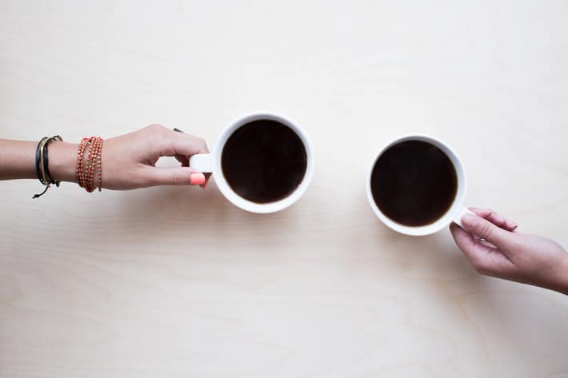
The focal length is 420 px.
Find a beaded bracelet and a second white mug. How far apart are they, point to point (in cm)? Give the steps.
Beaded bracelet: pixel (90, 164), depth ≈ 38.6 cm
Second white mug: pixel (453, 207), depth ≈ 39.8 cm
Offset in the image plane ≈ 34.4 cm
Depth offset = 39.8 - 38.6 = 1.2 cm
Straight-line distance = sqrt(offset in the image plane^2 + depth offset^2) = sqrt(34.4^2 + 1.2^2) = 34.4 cm
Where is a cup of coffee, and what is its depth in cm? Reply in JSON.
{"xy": [260, 163], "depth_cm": 40.0}
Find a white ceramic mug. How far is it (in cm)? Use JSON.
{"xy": [222, 181], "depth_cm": 38.5}
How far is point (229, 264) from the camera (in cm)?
44.3
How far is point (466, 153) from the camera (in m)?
0.444
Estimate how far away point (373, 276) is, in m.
0.443
